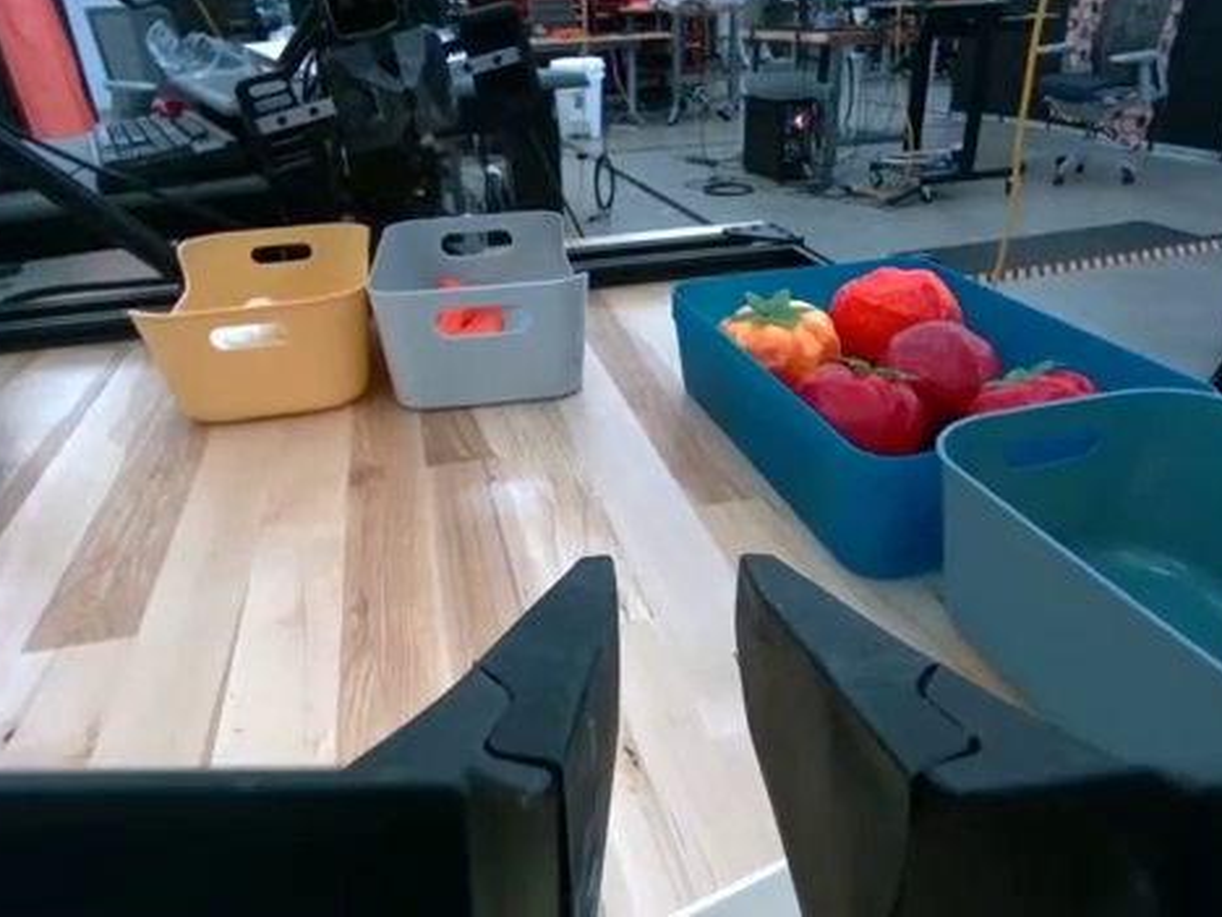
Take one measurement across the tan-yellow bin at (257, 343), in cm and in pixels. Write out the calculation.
Actual size ≈ 13.2 cm
Edges: (141, 336), (367, 313)
Apparent size = √((367 − 141)² + (336 − 313)²) = 227 px
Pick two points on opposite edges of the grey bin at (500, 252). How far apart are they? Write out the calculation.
Actual size ≈ 12.7 cm
Edges: (376, 318), (584, 302)
Apparent size = √((584 − 376)² + (318 − 302)²) = 209 px
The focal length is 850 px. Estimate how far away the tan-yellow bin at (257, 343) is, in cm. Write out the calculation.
Distance = focal length × actual size / apparent size = 850 × 13.2 / 227 = 49.4 cm
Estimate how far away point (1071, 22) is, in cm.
570.8
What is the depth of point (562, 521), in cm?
42.9
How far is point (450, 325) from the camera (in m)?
0.532
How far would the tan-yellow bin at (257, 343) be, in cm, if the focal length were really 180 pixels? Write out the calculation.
Distance = focal length × actual size / apparent size = 180 × 13.2 / 227 = 10.5 cm
